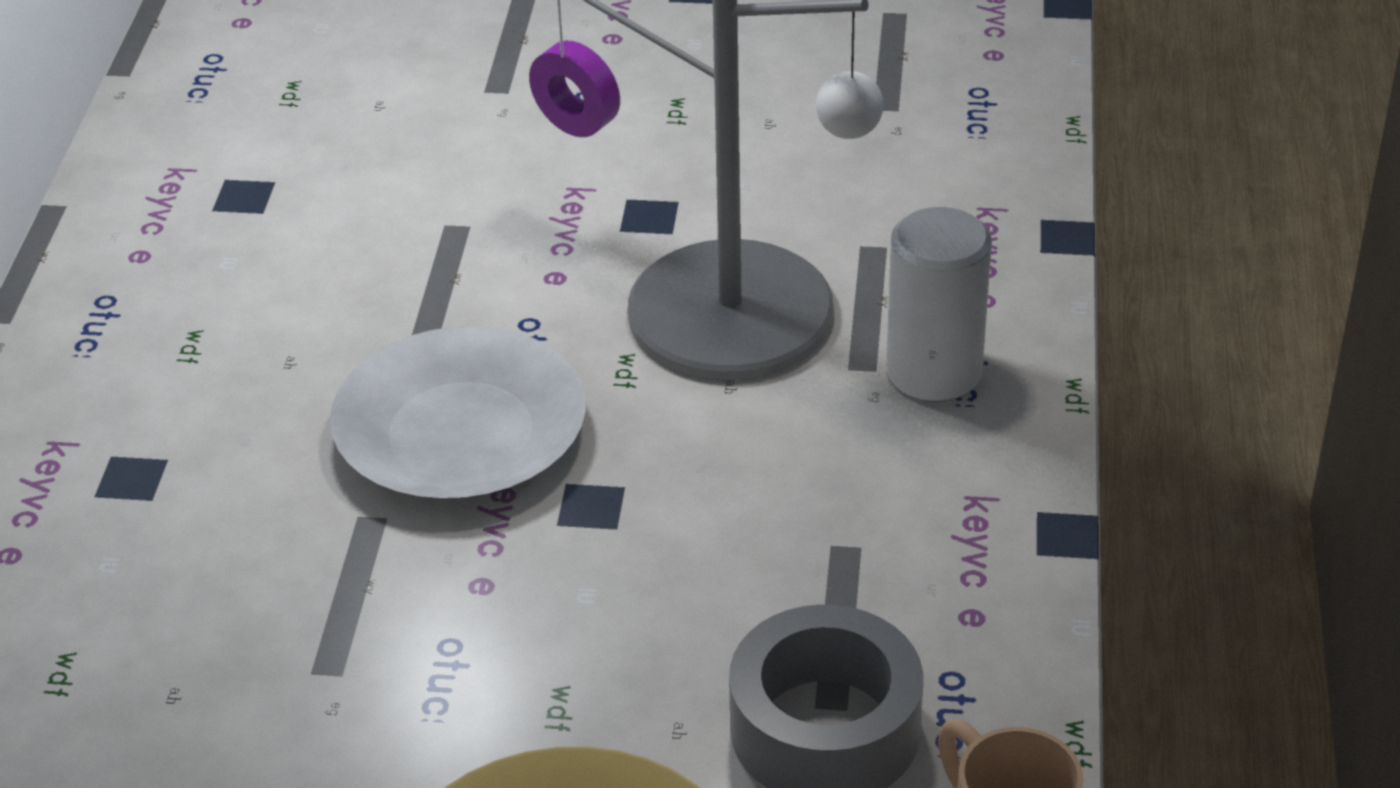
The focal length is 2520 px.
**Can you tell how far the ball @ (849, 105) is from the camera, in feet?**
approximately 5.2ft

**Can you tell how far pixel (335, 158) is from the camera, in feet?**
approximately 6.3ft

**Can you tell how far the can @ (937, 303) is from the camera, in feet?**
approximately 5.4ft

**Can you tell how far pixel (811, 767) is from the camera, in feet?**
approximately 4.7ft

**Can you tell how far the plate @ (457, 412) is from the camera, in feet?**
approximately 5.6ft

